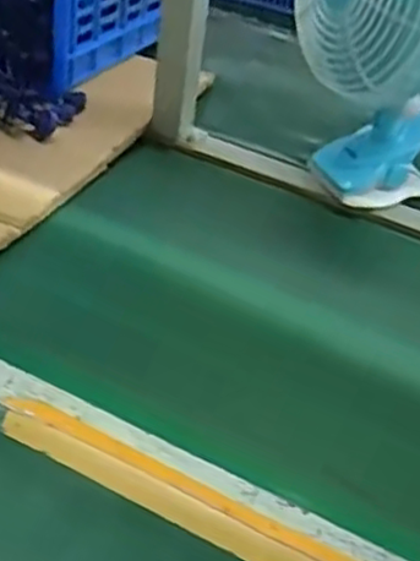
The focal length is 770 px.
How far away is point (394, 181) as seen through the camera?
848 mm

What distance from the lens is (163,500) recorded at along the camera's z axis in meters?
0.53

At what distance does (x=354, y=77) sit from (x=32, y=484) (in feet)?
1.53

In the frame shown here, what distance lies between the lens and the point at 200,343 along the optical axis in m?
0.82

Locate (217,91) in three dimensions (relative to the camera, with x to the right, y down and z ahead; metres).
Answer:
(0.008, -0.245, 1.064)

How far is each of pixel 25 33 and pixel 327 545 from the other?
2.250 ft

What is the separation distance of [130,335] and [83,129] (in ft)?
0.79

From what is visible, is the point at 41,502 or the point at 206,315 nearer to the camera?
the point at 41,502

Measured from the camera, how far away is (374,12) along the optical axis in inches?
27.84

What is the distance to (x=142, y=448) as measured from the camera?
0.56 meters

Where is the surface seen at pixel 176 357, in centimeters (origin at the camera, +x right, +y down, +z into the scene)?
(-3.6, 8.2, 82.2)

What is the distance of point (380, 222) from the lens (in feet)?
2.72

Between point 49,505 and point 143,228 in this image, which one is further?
point 143,228

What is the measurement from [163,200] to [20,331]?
20.5 centimetres

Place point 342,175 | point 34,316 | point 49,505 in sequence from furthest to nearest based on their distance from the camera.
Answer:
point 342,175
point 34,316
point 49,505

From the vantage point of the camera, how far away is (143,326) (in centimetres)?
81.1

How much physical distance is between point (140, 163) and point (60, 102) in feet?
0.43

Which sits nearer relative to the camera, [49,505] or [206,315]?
[49,505]

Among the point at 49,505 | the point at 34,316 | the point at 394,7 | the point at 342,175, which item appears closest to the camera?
the point at 49,505

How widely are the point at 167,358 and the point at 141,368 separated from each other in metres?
0.03

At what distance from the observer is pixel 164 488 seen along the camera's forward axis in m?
0.54

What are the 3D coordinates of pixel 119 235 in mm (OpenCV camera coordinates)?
(-93, -44, 797)

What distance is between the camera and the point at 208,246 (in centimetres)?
82.0
